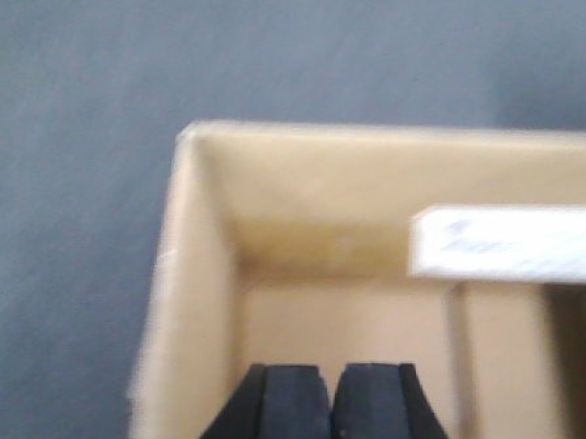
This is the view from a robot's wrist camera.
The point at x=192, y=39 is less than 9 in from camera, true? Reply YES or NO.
NO.
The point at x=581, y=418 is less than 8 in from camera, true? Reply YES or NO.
NO.
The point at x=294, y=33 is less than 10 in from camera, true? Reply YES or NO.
NO.
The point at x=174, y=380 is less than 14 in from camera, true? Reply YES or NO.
YES.
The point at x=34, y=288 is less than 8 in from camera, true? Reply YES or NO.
NO.
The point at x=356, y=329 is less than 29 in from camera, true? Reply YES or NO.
YES.
